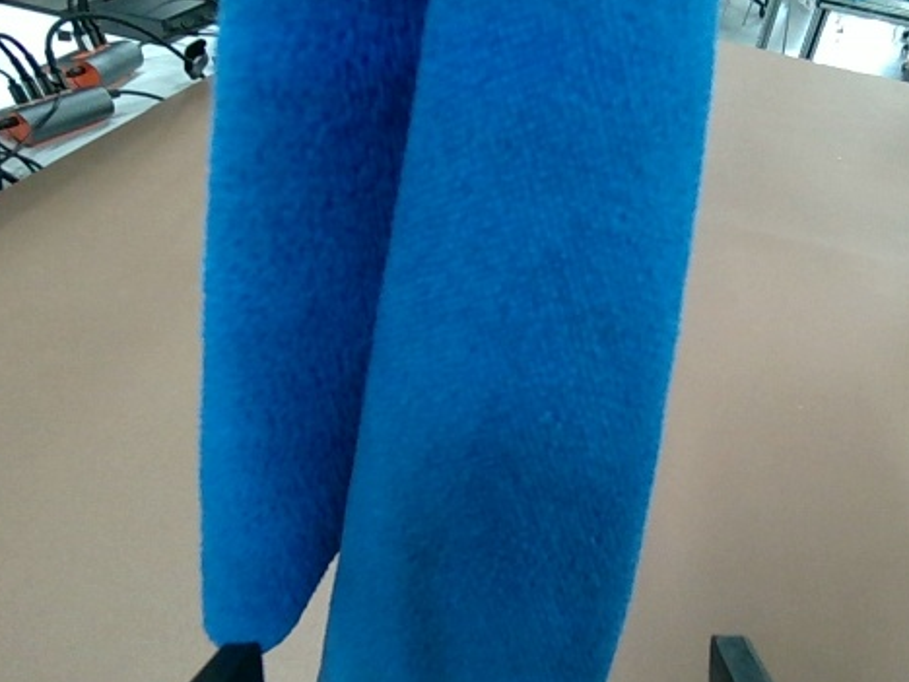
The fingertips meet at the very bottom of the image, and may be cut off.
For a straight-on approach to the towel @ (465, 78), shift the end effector 0.0cm to the left and 10.8cm up.
